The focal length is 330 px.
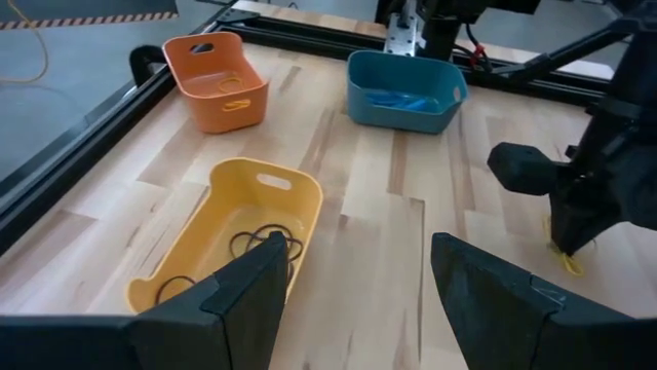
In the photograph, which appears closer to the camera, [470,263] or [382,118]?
[470,263]

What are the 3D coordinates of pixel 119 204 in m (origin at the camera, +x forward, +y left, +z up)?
(0.326, 0.210, -0.016)

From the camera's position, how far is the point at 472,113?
0.490 metres

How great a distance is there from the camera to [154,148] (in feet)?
1.255

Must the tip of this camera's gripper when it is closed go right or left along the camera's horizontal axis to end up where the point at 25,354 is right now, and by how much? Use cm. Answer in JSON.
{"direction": "left", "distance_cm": 4.3}

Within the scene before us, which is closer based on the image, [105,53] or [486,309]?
[486,309]

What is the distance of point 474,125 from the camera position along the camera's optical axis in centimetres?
47.1

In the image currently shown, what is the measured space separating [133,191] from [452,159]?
14.34 inches

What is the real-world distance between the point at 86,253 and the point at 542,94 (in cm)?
64.3

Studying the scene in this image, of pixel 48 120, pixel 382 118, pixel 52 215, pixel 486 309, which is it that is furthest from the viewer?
pixel 48 120

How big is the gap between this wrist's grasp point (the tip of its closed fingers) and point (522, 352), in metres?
0.054

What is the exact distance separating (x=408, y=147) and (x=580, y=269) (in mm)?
222

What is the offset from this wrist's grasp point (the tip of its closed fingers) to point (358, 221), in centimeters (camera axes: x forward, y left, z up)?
(23.0, -1.8, -1.5)

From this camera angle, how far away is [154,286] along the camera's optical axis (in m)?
0.240

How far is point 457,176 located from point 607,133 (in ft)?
0.501

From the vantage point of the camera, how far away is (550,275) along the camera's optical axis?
1.037 feet

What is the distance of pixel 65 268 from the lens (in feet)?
0.910

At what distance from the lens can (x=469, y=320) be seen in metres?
0.083

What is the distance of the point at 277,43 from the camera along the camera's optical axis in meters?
0.566

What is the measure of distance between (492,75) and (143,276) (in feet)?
1.809

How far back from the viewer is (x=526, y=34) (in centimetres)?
286.2

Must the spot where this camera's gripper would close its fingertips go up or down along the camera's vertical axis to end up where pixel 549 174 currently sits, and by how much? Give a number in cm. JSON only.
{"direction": "up", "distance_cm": 3.2}

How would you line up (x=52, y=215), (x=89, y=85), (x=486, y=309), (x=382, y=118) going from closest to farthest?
(x=486, y=309)
(x=52, y=215)
(x=382, y=118)
(x=89, y=85)

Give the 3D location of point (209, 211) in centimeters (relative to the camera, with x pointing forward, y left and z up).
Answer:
(29.7, 10.9, -2.1)

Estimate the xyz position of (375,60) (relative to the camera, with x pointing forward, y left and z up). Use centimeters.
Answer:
(46.6, -6.1, 18.0)

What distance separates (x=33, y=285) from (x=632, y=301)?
0.523m

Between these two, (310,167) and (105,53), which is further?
(105,53)
